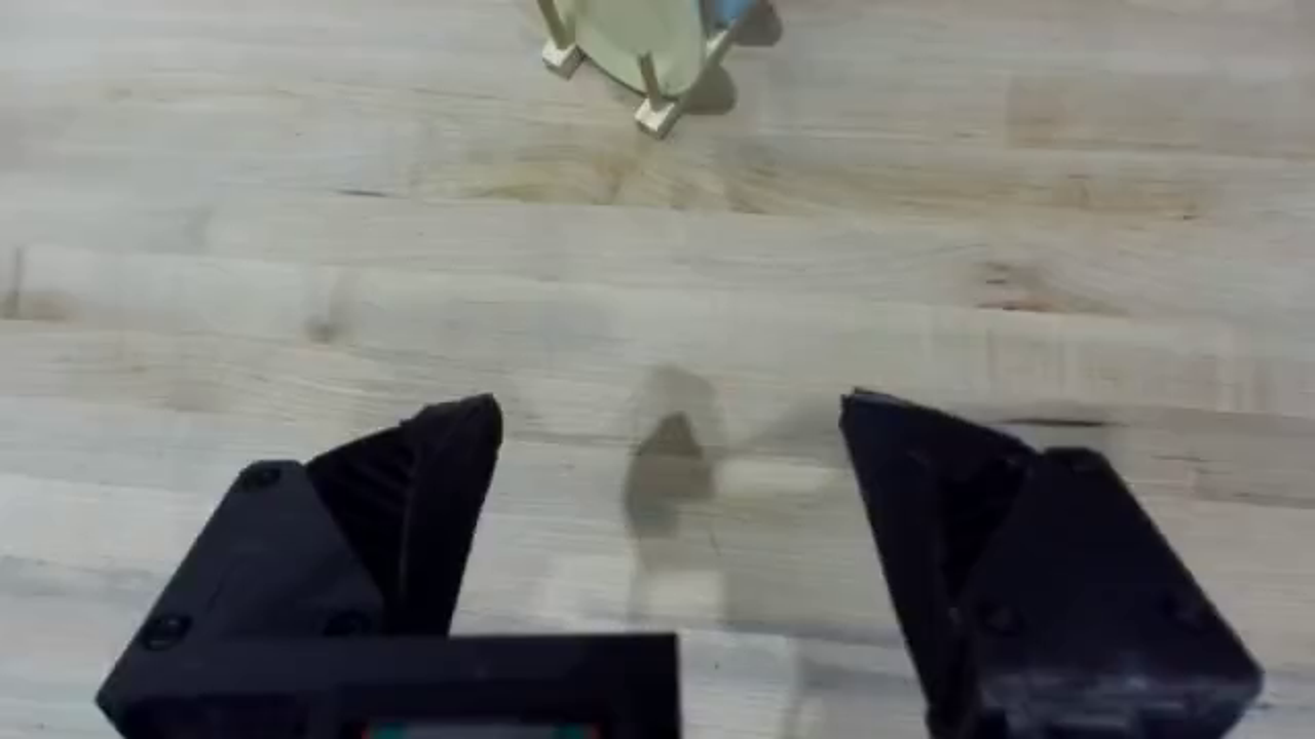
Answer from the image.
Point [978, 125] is 0.000 metres above the table.
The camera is 0.407 metres above the table.
